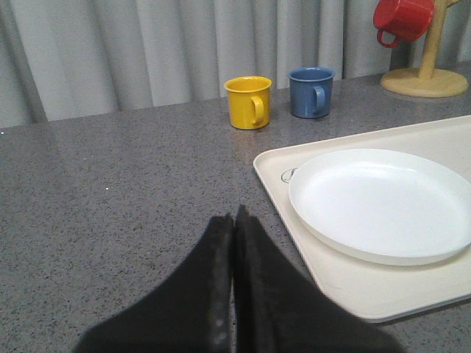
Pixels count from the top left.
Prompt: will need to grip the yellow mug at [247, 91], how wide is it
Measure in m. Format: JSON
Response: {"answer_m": 0.067}

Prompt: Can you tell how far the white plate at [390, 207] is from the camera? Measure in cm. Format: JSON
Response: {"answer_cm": 38.7}

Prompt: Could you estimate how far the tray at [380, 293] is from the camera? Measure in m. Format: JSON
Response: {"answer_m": 0.294}

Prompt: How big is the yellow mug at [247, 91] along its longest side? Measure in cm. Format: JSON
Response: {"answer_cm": 9.4}

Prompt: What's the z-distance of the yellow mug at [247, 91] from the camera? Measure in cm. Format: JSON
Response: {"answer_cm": 55.9}

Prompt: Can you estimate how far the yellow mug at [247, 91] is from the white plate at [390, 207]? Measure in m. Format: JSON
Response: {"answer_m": 0.276}

